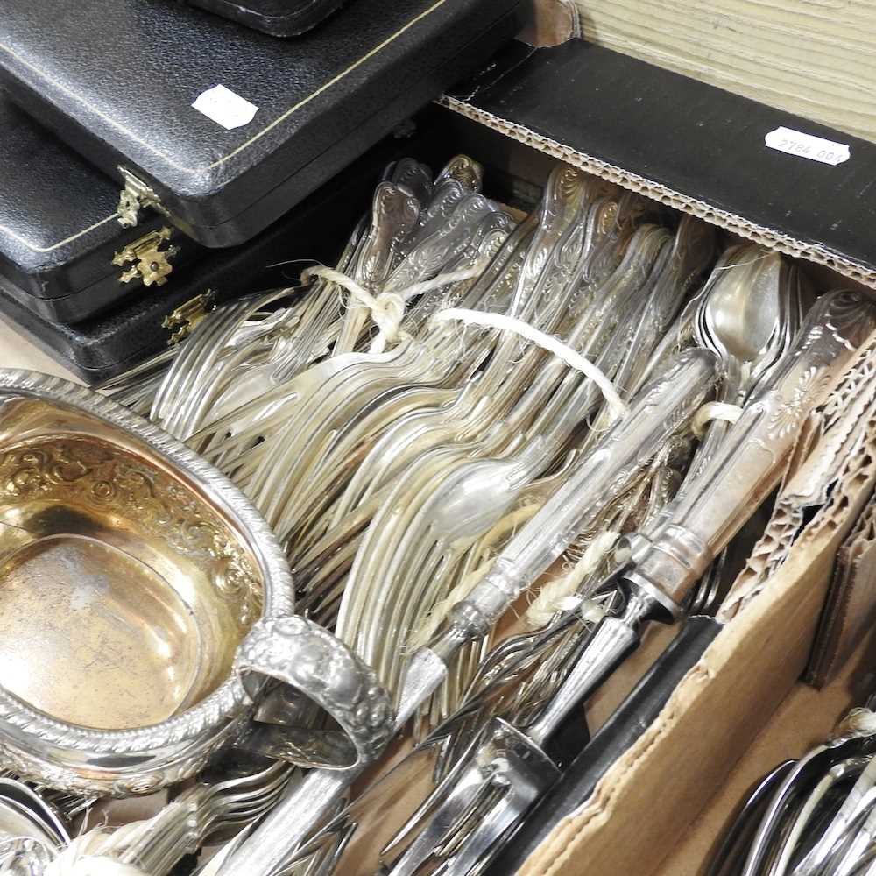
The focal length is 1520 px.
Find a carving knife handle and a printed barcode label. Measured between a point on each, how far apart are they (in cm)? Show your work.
Carving knife handle: at (585, 494), depth ~ 54.9 cm
Printed barcode label: at (808, 146), depth ~ 58.6 cm
Difference across the image ~ 15.9 cm
Depth difference = 58.6 - 54.9 = 3.7 cm
Distance = sqrt(difference across the image**2 + depth difference**2) = sqrt(15.9**2 + 3.7**2) = 16.3 cm
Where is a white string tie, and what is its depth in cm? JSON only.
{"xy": [544, 344], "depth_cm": 59.5}
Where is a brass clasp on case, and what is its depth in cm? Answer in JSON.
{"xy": [147, 258], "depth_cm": 60.3}
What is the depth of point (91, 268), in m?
0.591
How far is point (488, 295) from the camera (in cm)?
63.2
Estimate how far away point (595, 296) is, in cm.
61.8
